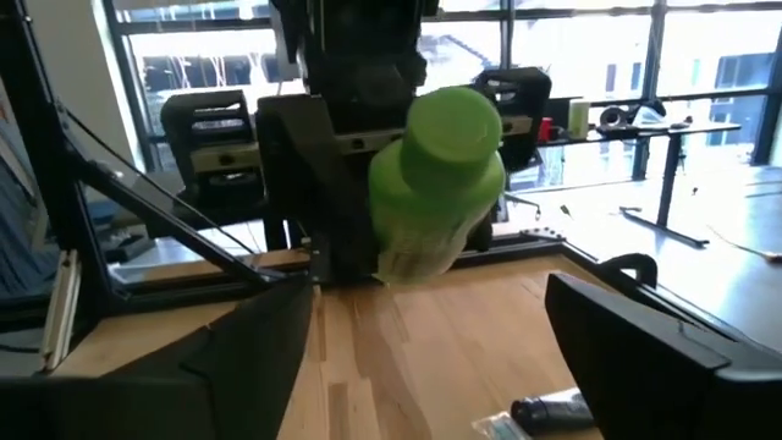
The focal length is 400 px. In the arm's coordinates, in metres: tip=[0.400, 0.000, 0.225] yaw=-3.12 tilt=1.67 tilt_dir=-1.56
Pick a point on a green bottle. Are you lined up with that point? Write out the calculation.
Green bottle: at (435, 171)
Going straight down, the gripper lands at: (437, 285)
Offset right in the picture ≈ 0.000 m
Offset up in the picture ≈ -0.008 m, after correcting for the viewing angle (in raw pixels, the point is above the landing spot)
Picture right, in the arm's axes = (cos(yaw), sin(yaw)) = (cos(-3.12), sin(-3.12)) = (-1.000, -0.022)
Picture up, in the arm's axes = (-sin(yaw), cos(yaw)) = (0.022, -1.000)
Move = offset right × picture right + offset up × picture up = 0.000 × (-1.000, -0.022) + (-0.008) × (0.022, -1.000) = (0.000, 0.008) m
New position = tip + move = (0.400, 0.000) + (0.000, 0.008) = (0.400, 0.008) m
Distance to move = √(0.000² + 0.008²) = 0.008 m
Lined up (within 0.02 m)? 0.008 < 0.02, so yes
